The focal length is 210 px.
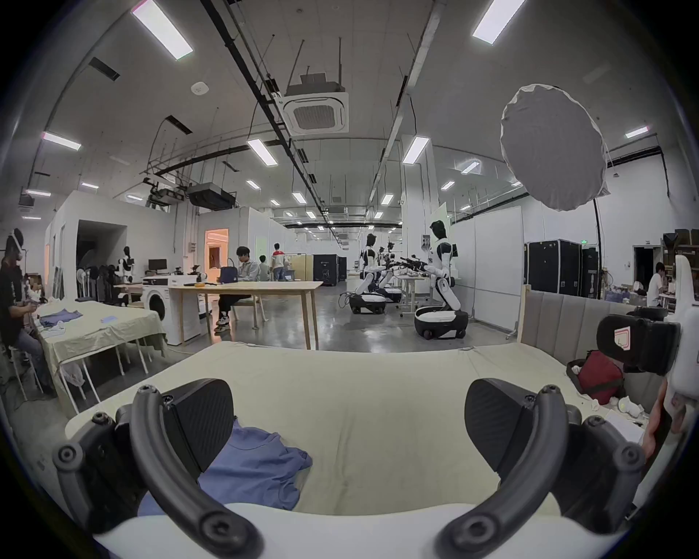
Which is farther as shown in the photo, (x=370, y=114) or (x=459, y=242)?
(x=370, y=114)

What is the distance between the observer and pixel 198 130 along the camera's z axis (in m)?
3.741

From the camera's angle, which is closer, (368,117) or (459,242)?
(459,242)

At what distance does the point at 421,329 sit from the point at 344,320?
1.487 meters

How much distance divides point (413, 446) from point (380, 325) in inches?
111.30

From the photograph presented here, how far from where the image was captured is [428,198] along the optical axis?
18.433ft

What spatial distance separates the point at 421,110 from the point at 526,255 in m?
4.308

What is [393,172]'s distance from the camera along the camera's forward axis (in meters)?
6.948

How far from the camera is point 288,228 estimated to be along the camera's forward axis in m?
8.146

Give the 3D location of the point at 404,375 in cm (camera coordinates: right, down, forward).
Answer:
(24.2, 42.3, 83.9)

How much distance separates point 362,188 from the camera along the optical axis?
337.61 inches

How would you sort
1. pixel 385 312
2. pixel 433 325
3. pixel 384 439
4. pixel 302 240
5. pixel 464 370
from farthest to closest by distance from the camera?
1. pixel 302 240
2. pixel 385 312
3. pixel 433 325
4. pixel 464 370
5. pixel 384 439

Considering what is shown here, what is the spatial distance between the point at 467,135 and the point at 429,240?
3.616 m

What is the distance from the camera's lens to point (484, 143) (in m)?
4.727

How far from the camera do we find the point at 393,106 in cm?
390.3

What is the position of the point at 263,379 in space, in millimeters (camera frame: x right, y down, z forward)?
(-369, 424, 771)

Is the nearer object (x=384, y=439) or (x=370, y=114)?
(x=384, y=439)

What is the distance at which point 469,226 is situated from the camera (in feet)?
10.249

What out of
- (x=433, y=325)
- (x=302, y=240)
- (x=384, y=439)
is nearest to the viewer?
(x=384, y=439)

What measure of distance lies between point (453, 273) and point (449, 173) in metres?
5.662

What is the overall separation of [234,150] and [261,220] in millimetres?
3726

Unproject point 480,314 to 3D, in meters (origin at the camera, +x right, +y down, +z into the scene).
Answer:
(2.122, 0.560, 2.923)

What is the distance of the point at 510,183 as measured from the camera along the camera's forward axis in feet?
20.678
